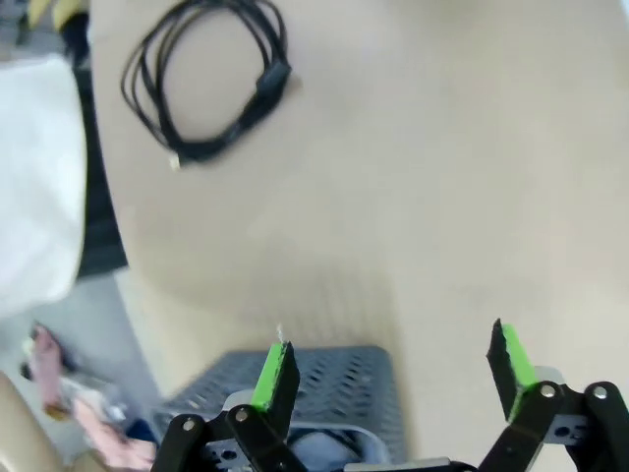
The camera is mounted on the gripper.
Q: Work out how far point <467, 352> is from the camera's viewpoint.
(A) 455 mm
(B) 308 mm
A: B
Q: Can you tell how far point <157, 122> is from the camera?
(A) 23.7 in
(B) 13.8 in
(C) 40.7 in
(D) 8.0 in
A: B
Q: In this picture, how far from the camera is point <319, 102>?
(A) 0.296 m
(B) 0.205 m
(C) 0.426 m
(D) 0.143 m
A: A
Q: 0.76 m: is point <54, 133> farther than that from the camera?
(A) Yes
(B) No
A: B
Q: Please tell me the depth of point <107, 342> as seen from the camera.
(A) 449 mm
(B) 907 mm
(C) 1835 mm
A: C
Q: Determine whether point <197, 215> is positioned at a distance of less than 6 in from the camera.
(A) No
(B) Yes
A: A
